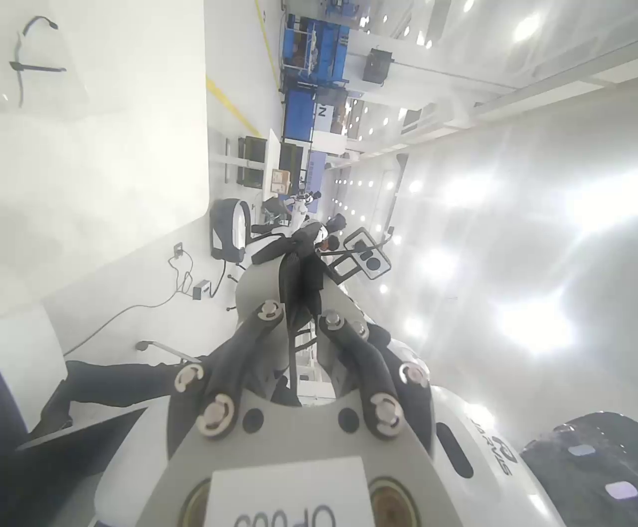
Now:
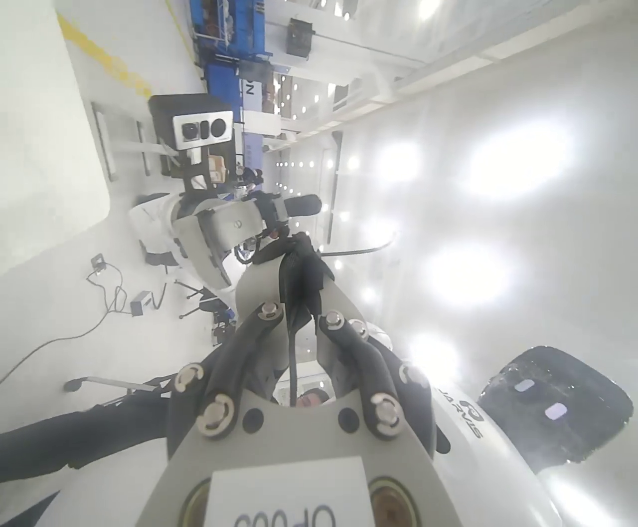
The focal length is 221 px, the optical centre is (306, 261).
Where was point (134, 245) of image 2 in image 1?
[205, 240]
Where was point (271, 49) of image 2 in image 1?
[348, 77]
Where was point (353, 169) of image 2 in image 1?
[415, 192]
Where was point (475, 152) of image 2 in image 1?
[568, 186]
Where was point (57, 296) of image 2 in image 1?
[146, 271]
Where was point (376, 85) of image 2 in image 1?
[452, 110]
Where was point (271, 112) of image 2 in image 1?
[338, 132]
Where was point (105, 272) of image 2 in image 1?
[181, 258]
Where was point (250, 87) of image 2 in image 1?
[323, 109]
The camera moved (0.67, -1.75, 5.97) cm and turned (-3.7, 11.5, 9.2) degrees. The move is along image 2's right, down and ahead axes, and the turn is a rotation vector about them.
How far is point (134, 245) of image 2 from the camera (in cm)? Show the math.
Same point in image 1: (205, 240)
Lens distortion: small
Without the rotation = (205, 240) rotated by (3.7, -11.5, -9.2) degrees = (141, 244)
Disparity in x = 141 - 134 = 7 px, too small to triangulate
Depth: about 194.2 cm
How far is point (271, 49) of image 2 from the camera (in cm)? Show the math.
Same point in image 1: (348, 77)
Lens distortion: small
Without the rotation = (348, 77) rotated by (3.7, -11.5, -9.2) degrees = (272, 51)
Disparity in y = 51 - 49 = 2 px, too small to triangulate
Depth: about 432.5 cm
